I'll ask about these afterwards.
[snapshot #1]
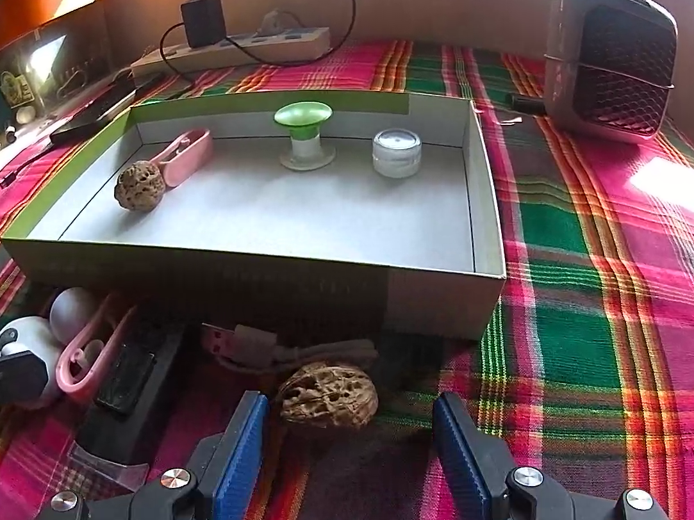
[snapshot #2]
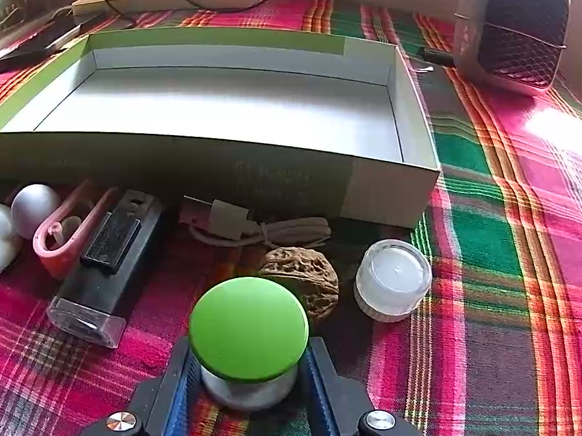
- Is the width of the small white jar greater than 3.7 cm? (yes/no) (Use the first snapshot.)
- No
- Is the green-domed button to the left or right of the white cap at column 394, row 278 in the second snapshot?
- Left
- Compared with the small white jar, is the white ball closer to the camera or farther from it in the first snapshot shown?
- Closer
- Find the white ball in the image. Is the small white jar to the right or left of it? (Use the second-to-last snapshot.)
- Right
